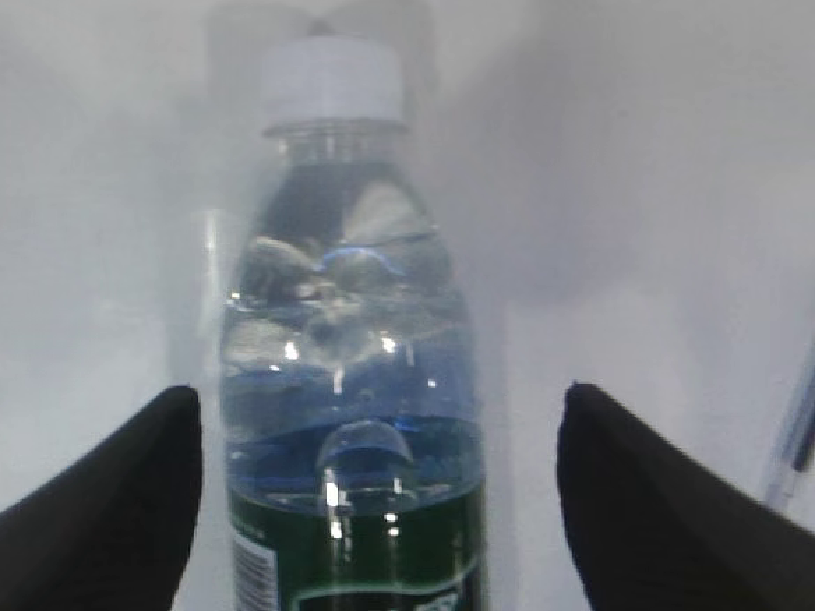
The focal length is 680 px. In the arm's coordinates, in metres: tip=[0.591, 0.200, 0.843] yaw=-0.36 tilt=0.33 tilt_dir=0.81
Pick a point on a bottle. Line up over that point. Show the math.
Bottle: at (355, 458)
Where the gripper would land: (366, 400)
Error right in the picture ≈ -0.003 m
Error up in the picture ≈ -0.011 m
Picture right, in the arm's axes = (cos(yaw), sin(yaw)) = (cos(-0.36), sin(-0.36)) = (0.936, -0.352)
Picture up, in the arm's axes = (-sin(yaw), cos(yaw)) = (0.352, 0.936)
Move = error right · picture right + error up · picture up = -0.003 · (0.936, -0.352) + (-0.011) · (0.352, 0.936) = (-0.007, -0.009) m
New position = tip + move = (0.591, 0.200) + (-0.007, -0.009) = (0.584, 0.191) m
Distance to move = √((-0.007)² + (-0.009)²) = 0.011 m
Lined up before the move (within 0.02 m)? 0.011 < 0.02, so yes
